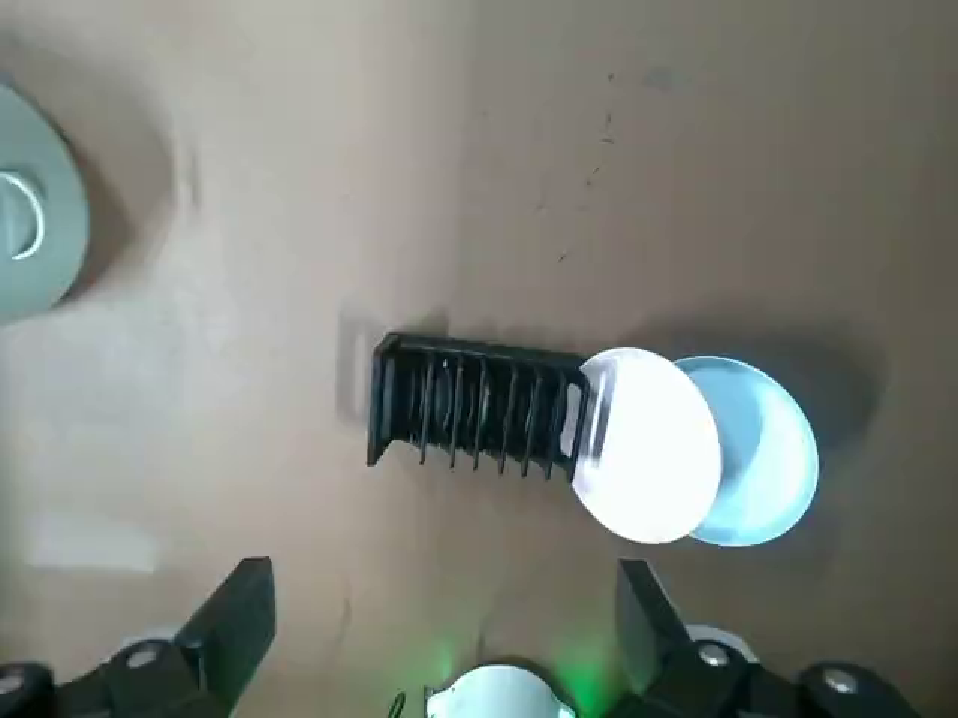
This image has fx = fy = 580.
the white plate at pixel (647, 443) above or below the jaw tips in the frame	above
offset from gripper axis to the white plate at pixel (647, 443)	0.170m to the right and 0.074m down
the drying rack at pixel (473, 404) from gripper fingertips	0.442m
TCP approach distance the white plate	0.408m
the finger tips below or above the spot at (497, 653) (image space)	above
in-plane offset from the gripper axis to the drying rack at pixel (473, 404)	0.001m to the left and 0.041m down
